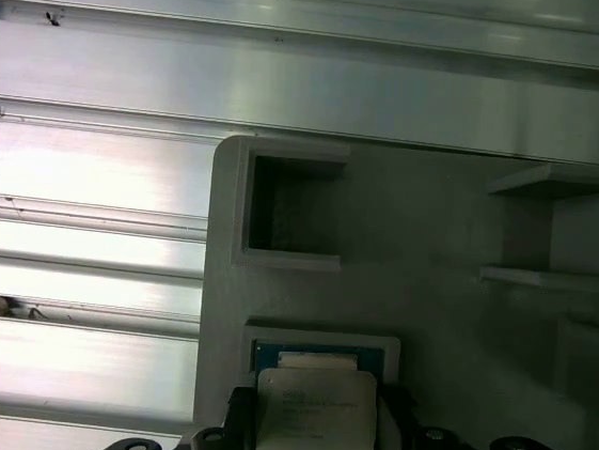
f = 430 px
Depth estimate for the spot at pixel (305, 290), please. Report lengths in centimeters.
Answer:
About 16.3 cm
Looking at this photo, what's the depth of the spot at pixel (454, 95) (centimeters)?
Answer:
About 17.4 cm
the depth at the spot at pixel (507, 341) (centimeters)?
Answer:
About 16.5 cm
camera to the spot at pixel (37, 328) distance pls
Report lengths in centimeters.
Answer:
About 16.7 cm
